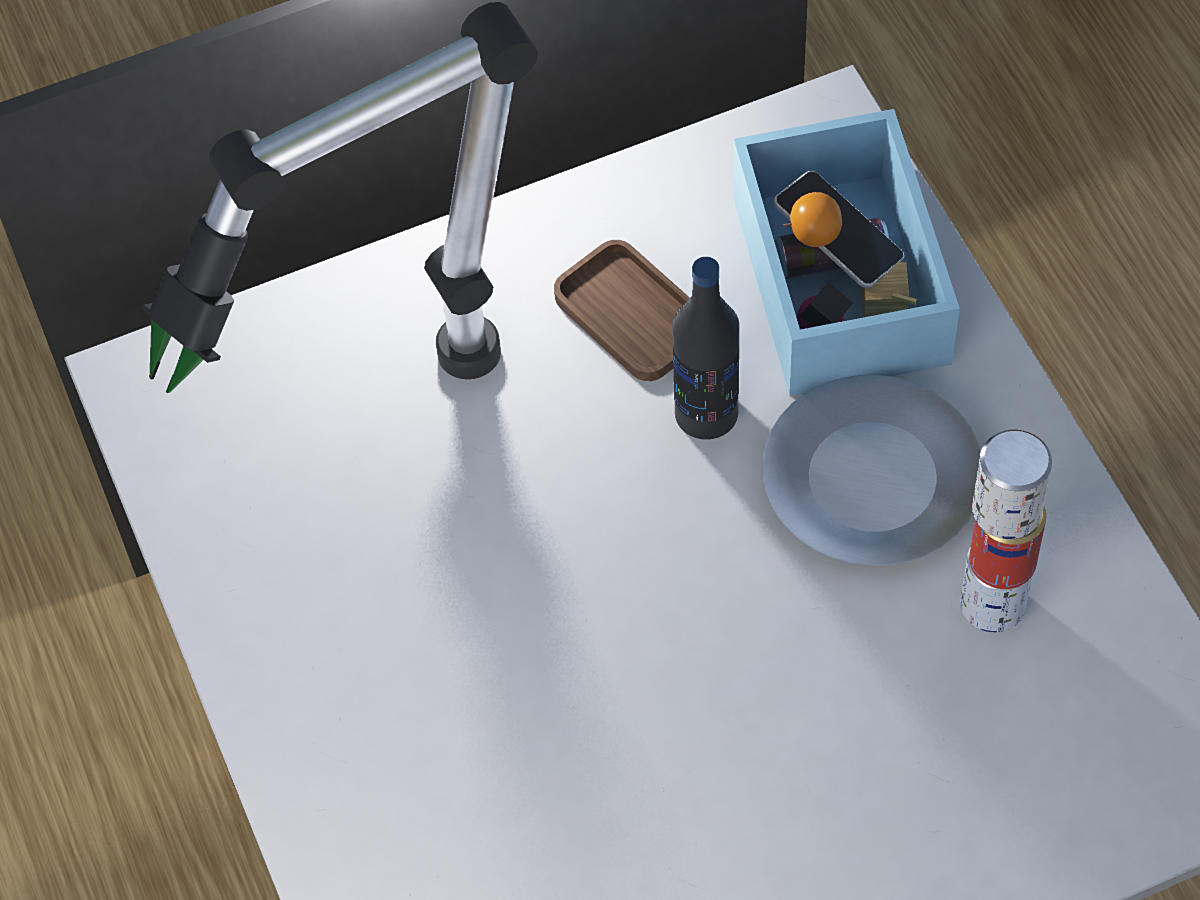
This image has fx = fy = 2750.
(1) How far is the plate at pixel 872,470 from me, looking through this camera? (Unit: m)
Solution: 3.22
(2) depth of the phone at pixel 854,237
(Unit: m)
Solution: 3.31
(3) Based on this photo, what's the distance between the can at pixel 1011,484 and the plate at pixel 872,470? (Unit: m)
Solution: 0.41
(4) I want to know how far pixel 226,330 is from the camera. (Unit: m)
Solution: 3.36
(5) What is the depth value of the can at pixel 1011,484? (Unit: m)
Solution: 2.83
